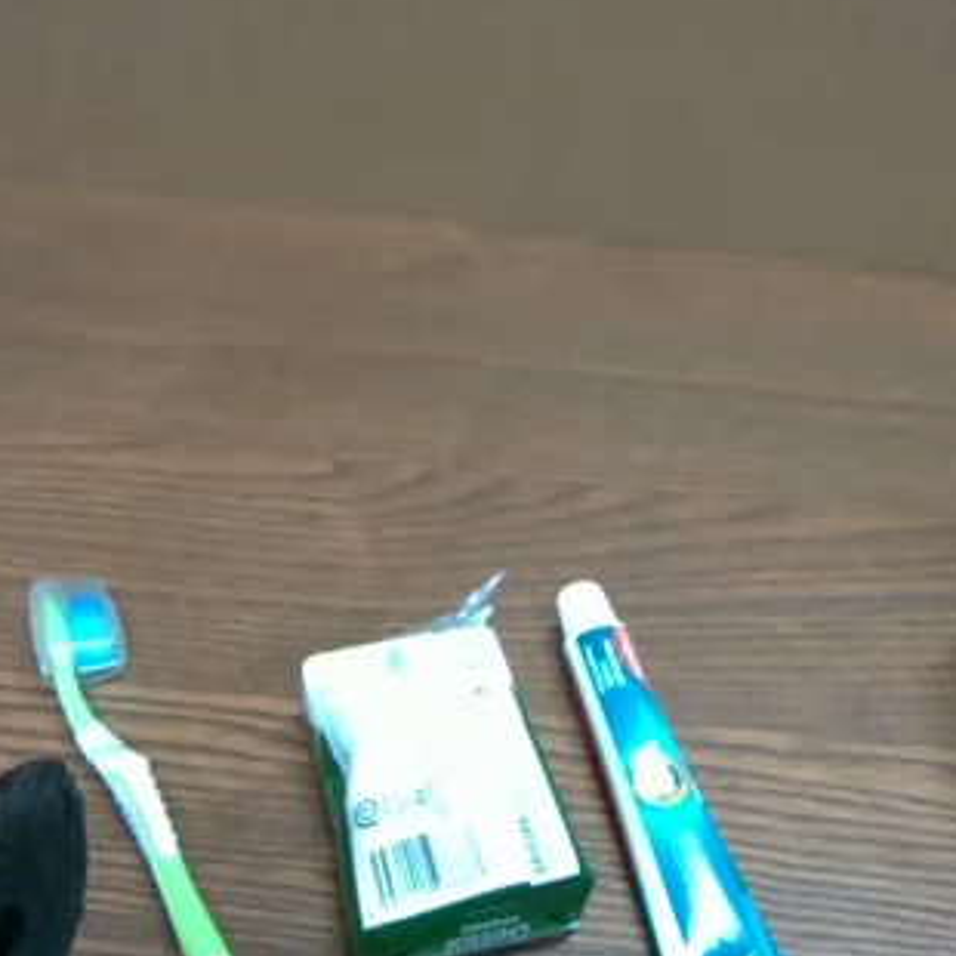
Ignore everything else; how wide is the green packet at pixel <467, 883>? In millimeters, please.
~53 millimeters
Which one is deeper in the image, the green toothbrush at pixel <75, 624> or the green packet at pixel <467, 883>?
the green toothbrush
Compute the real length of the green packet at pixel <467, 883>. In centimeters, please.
~8.6 centimeters
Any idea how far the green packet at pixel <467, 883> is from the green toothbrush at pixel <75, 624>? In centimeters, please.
~15.3 centimeters
